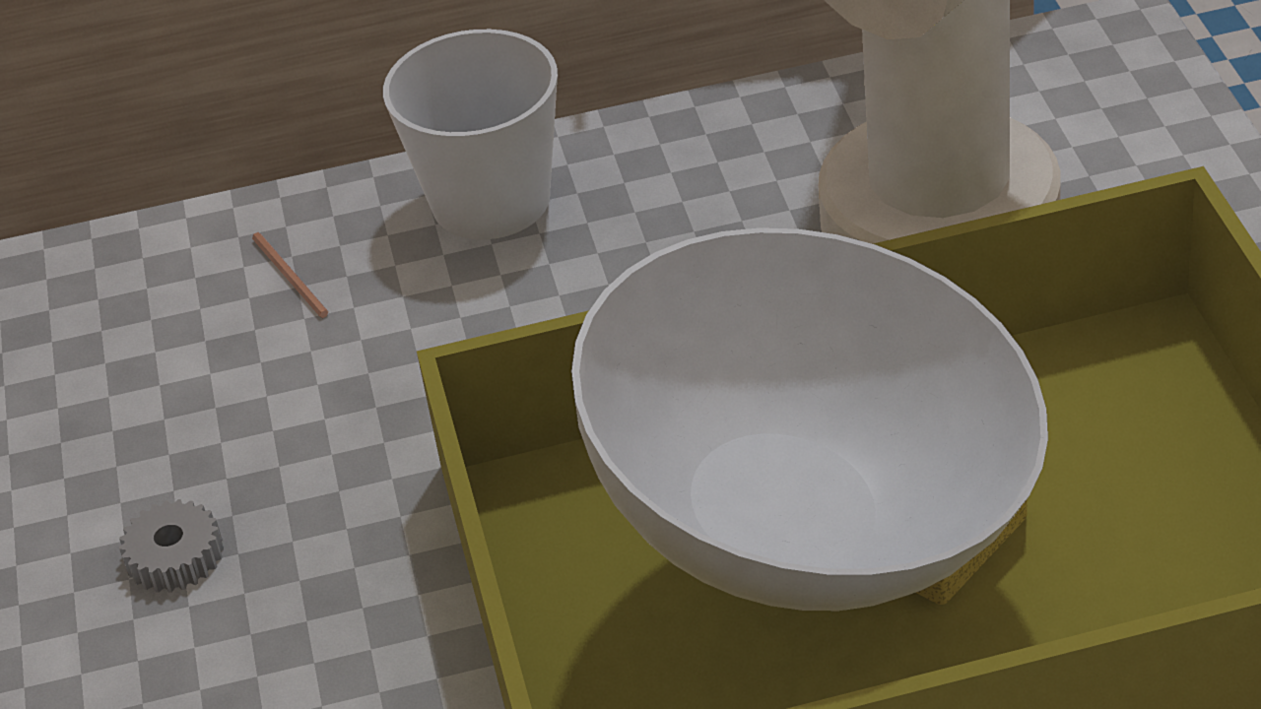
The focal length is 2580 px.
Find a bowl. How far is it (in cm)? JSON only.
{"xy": [806, 417], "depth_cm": 114.2}
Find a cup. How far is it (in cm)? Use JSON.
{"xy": [475, 96], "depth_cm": 136.3}
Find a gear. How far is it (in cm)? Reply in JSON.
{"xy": [171, 546], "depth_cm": 118.3}
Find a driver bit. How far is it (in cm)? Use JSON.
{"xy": [290, 275], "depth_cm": 133.0}
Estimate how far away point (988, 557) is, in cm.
114.0
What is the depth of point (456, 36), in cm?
134.3
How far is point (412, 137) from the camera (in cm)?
129.6
